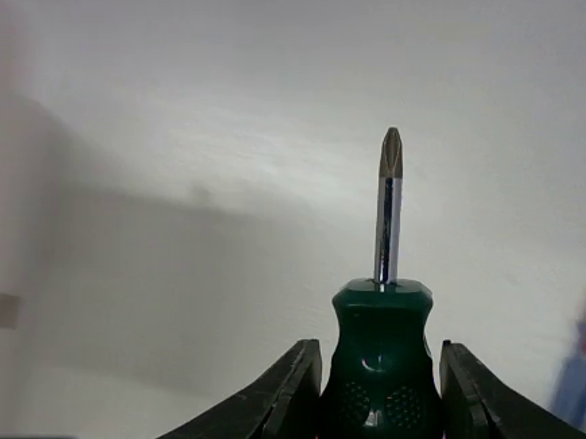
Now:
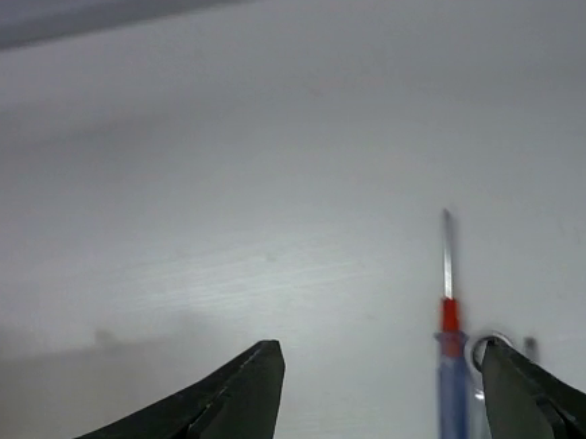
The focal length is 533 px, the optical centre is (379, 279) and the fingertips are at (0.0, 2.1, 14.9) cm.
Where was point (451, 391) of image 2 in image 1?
[575, 388]
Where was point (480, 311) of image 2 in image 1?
out of view
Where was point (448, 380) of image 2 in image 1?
[576, 375]
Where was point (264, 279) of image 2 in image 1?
[405, 194]
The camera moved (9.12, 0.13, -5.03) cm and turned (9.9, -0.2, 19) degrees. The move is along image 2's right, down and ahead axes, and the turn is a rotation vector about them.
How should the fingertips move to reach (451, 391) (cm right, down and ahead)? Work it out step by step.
Match in image 1: (575, 388)
Lens distortion: small
Corrected for the turn = (575, 388) rotated by (-9.9, 0.2, -19) degrees = (626, 412)
Shift in x = 626 - 451 = 175 px
Pixels from centre = 626 - 379 = 247 px
Depth = (focal length * move right - pixels from centre * move ahead) / shift = (533 * 9.12 - 247 * (-5.03)) / 175 = (4860.96 - (-1242.41)) / 175 = 6103.37 / 175 = 34.9 cm
Right of the camera = (x - centre x) * depth / focal length = (451 - 379) * 34.9 / 533 = 4.7 cm
Down from the camera = (y - centre y) * depth / focal length = (391 - 279) * 34.9 / 533 = 7.3 cm
From the fingertips = (right, down, depth) - fingertips = (4.7, 7.3, 34.9) - (0.0, 2.1, 14.9) = (4.7, 5.2, 20.0) cm
Is that point where the fingertips would close? no
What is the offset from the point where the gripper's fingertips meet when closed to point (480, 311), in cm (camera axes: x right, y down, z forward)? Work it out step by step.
Match in image 1: out of view, so can't triangulate
Estimated depth: about 35.7 cm
Right of the camera = (x - centre x) * depth / focal length = (480 - 379) * 35.7 / 533 = 6.8 cm
Down from the camera = (y - centre y) * depth / focal length = (311 - 279) * 35.7 / 533 = 2.1 cm
From the fingertips = (right, down, depth) - fingertips = (6.8, 2.1, 35.7) - (0.0, 2.1, 14.9) = (6.8, 0.0, 20.8) cm
Is that point where the fingertips would close? no
